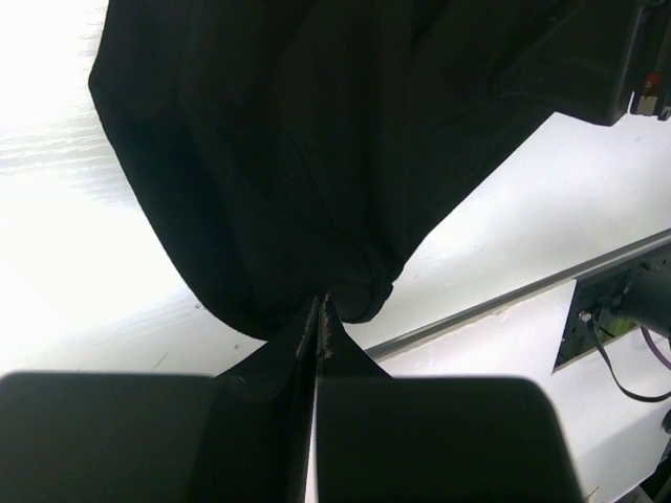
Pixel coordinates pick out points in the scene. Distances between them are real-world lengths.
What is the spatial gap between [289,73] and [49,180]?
13.1 centimetres

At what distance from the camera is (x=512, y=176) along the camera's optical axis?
12.73 inches

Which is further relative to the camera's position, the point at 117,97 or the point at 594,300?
the point at 594,300

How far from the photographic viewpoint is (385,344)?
336mm

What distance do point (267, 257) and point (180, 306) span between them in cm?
6.0

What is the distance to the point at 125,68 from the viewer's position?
187 millimetres

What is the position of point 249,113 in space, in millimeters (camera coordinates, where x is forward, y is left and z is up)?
(222, 47, 76)

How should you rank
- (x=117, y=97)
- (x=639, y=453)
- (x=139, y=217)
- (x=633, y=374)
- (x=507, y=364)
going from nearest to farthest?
(x=117, y=97)
(x=139, y=217)
(x=507, y=364)
(x=633, y=374)
(x=639, y=453)

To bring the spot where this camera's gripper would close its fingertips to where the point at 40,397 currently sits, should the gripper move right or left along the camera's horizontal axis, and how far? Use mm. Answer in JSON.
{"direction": "left", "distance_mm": 18}

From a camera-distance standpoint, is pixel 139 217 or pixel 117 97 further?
pixel 139 217

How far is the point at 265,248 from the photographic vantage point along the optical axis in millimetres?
249

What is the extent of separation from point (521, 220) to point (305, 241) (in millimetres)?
200

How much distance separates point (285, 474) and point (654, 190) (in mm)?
502

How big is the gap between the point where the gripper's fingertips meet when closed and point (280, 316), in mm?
123

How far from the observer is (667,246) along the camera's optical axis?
46.9cm

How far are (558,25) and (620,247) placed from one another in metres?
0.320

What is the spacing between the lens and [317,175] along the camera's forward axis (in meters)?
0.250

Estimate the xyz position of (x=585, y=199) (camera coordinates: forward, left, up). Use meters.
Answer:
(0.377, -0.231, 0.052)

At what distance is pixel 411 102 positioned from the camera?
25.7cm

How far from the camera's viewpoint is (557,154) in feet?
1.102

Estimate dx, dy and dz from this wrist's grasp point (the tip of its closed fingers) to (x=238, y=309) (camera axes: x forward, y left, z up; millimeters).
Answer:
(107, 54, -17)

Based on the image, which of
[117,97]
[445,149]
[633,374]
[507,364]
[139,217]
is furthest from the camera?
[633,374]

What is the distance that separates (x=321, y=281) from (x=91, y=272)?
134 mm

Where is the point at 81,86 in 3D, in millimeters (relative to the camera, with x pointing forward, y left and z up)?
(184, 115, 76)

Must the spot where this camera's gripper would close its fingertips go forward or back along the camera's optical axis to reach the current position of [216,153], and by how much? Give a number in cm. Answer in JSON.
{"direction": "forward", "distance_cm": 7.0}

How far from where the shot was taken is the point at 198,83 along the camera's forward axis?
20.3 cm

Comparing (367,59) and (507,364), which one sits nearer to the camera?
(367,59)
